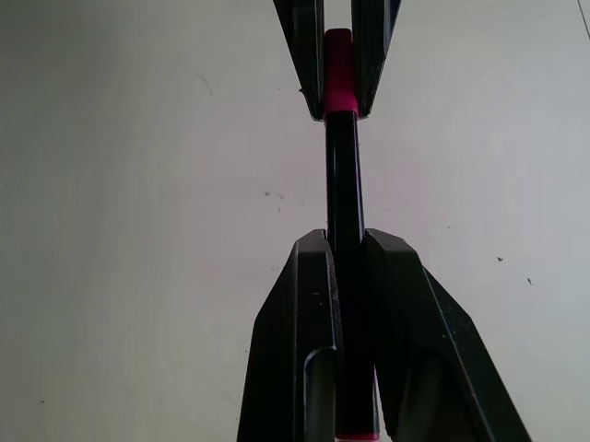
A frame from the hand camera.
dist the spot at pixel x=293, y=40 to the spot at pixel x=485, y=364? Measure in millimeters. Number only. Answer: 89
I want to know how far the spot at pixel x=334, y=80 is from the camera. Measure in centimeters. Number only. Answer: 10.4
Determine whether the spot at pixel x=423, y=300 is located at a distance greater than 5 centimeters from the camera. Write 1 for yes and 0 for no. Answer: 1
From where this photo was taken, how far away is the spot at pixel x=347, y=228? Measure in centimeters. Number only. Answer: 9.3
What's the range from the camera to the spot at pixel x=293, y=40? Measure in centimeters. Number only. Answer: 9.9
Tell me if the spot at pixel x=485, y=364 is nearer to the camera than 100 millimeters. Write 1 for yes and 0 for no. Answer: 1
